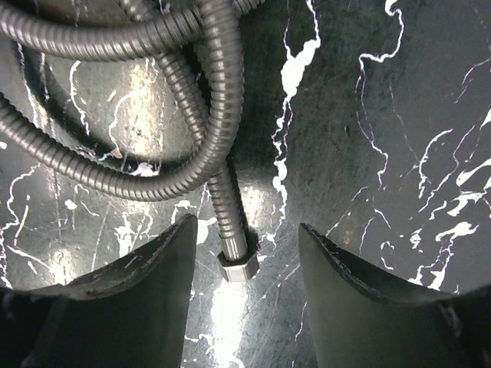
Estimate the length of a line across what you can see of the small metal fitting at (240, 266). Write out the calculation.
True size ≈ 2.3 cm
Edges: (219, 266), (258, 266)
Size in pixels = 258 - 219 = 39 px
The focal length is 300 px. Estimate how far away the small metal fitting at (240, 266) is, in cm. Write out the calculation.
Distance = focal length * true size / size in pixels = 300 * 2.3 / 39 = 17.7 cm
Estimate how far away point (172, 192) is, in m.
0.155
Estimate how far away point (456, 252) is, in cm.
18.5
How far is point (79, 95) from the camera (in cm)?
15.6
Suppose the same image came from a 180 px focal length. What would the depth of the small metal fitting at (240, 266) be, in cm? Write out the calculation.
Distance = focal length * true size / size in pixels = 180 * 2.3 / 39 = 10.6 cm
